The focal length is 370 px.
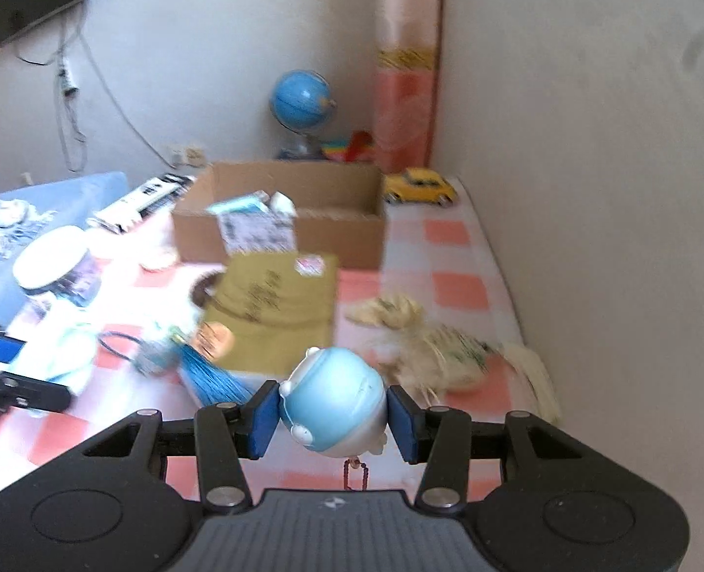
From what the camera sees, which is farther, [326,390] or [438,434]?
[326,390]

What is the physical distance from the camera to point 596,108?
0.20 metres

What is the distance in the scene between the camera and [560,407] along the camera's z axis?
9.30 inches

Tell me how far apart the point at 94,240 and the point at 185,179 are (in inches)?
6.92

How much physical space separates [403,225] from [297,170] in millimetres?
150

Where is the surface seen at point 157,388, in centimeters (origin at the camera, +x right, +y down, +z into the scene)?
(-15.7, 8.1, 25.7)

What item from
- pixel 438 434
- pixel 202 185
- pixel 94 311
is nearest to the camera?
pixel 438 434

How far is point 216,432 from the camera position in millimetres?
83

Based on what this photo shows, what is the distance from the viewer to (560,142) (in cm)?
25.8

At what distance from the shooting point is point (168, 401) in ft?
0.81

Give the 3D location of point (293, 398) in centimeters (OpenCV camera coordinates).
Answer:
(-2.2, 4.2, 13.1)

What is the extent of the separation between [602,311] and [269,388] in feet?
0.70

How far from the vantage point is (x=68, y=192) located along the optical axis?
2.481 ft

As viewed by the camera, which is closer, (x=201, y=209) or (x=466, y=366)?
(x=466, y=366)

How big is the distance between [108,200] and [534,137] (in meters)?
0.98

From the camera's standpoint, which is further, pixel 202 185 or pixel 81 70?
pixel 81 70

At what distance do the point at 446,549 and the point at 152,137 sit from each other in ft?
5.40

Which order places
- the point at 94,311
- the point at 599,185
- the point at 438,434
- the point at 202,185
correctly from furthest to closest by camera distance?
the point at 202,185
the point at 94,311
the point at 599,185
the point at 438,434

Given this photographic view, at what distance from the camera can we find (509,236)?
378 millimetres

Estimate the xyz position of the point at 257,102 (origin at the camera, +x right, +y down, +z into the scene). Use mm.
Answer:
(-345, -687, 1207)

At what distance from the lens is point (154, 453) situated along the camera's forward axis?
0.07 metres

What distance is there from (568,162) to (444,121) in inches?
21.83

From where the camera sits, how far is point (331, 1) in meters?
0.96
